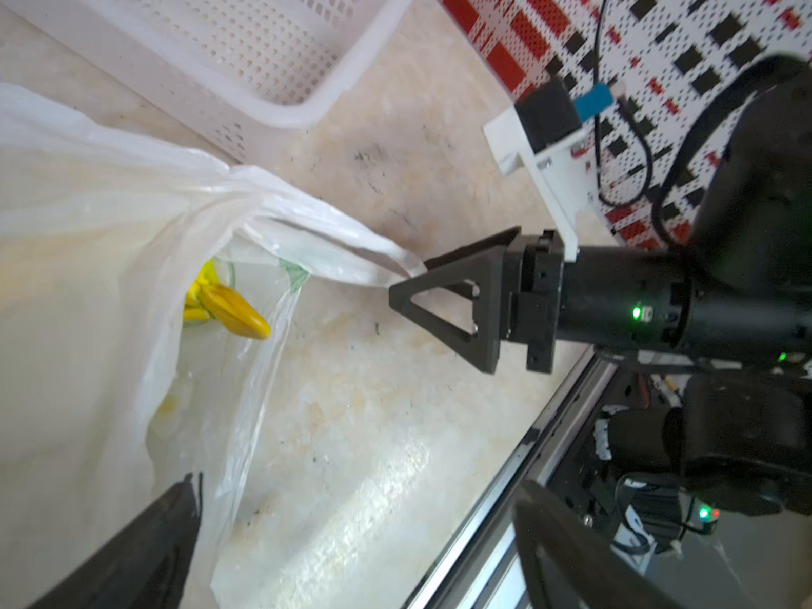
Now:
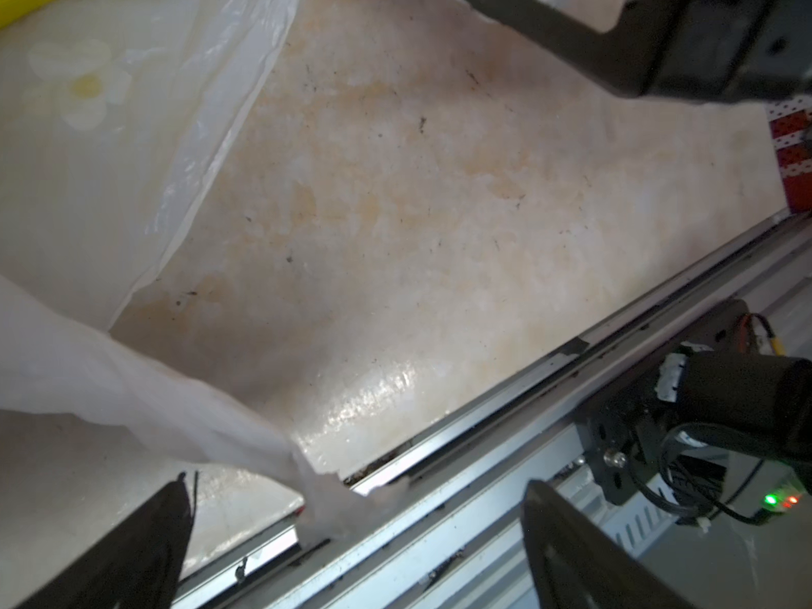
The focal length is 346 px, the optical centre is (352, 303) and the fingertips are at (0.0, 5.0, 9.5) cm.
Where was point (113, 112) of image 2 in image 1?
[185, 416]
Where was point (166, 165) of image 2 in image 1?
[226, 441]
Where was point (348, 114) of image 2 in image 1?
[328, 342]
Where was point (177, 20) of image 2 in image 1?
[214, 338]
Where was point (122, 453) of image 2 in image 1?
out of view
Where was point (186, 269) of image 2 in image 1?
[249, 497]
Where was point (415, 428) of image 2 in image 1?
[434, 552]
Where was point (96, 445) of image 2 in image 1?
out of view
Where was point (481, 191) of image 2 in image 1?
[428, 355]
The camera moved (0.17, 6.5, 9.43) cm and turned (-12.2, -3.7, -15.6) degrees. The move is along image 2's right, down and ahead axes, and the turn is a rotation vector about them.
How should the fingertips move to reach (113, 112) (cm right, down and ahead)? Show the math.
Same point in image 1: (185, 416)
Lens distortion: small, but non-square pixels can throw off triangulation
Depth by eye ≈ 15.8 cm
Right of the camera ≈ -11.0 cm
Down from the camera ≈ -8.2 cm
From the fingertips = (right, down, depth) − fingertips = (-11.0, -8.2, 15.8) − (0.0, 5.0, 9.5) = (-11.0, -13.2, 6.3) cm
Between the fingers? no
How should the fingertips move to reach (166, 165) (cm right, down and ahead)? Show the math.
Same point in image 1: (226, 441)
Lens distortion: small, but non-square pixels can throw off triangulation
Depth by eye ≈ 16.4 cm
Right of the camera ≈ -8.8 cm
Down from the camera ≈ -6.1 cm
From the fingertips = (right, down, depth) − fingertips = (-8.8, -6.1, 16.4) − (0.0, 5.0, 9.5) = (-8.8, -11.1, 6.9) cm
Between the fingers? no
